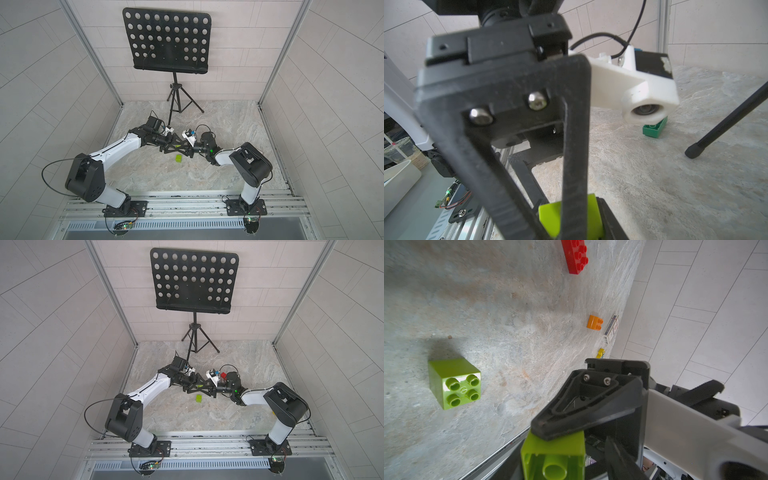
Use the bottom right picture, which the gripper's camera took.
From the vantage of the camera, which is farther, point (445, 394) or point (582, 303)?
point (582, 303)

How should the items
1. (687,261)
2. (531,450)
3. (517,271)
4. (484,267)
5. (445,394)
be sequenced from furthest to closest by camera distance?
(687,261)
(517,271)
(484,267)
(445,394)
(531,450)

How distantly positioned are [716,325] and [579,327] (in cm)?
53.6

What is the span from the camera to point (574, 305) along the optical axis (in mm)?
283

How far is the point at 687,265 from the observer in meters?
0.521

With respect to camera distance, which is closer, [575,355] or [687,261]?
[575,355]

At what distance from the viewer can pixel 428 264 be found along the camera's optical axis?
104mm

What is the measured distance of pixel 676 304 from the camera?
56.3 cm

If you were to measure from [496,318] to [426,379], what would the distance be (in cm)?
9.0

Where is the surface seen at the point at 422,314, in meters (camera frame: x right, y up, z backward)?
(-0.129, 0.036, -0.110)

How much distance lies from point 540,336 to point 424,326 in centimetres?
14.3

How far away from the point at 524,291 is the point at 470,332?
81 millimetres

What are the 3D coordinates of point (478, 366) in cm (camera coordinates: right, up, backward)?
(-12.3, -0.7, -16.4)

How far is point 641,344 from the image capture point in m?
0.667

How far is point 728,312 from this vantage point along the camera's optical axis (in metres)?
0.494

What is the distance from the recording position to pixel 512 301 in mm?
170

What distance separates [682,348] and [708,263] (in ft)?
0.910

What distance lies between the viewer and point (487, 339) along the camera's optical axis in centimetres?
16.2

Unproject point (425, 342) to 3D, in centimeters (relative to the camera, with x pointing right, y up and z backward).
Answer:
(-13.5, 1.5, -11.6)

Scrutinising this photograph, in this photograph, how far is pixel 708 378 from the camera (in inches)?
22.61

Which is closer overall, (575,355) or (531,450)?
(531,450)

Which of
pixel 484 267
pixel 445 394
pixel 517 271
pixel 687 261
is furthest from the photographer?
pixel 687 261

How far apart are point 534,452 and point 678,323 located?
694 mm
